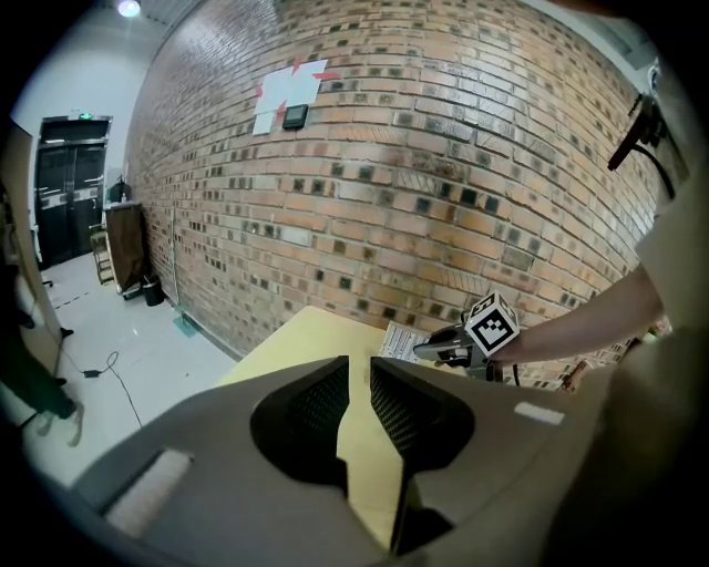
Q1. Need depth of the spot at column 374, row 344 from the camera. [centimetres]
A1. The spot at column 374, row 344 sits about 51.6 centimetres away.

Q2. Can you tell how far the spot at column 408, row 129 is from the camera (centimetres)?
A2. Somewhere near 36.6 centimetres.

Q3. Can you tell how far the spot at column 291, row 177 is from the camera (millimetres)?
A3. Somewhere near 503 millimetres.

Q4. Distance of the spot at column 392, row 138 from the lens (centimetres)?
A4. About 38.8 centimetres from the camera.

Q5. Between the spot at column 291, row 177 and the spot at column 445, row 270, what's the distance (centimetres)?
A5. About 59.4 centimetres, straight-line.

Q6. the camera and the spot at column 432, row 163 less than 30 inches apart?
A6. yes

